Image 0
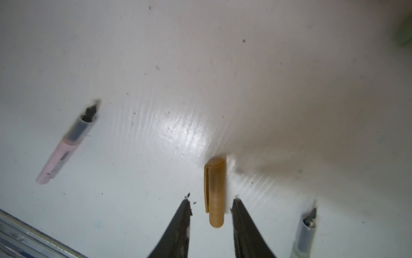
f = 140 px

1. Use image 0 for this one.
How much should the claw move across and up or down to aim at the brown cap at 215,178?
Just 0.2 in to the right and 0.2 in up.
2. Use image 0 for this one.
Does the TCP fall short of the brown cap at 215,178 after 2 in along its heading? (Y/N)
N.
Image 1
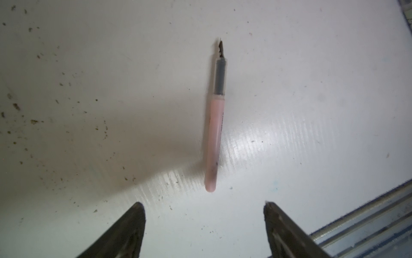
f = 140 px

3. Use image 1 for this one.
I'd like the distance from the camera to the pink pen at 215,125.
It's 4.9 in away.
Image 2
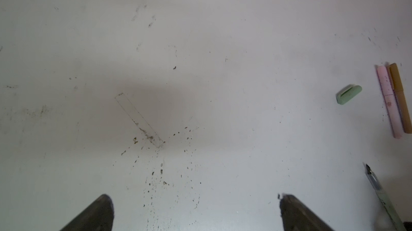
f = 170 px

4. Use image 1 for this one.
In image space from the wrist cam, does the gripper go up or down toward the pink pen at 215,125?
Direction: up.
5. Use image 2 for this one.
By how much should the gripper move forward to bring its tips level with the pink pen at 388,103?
It's 9.3 in.
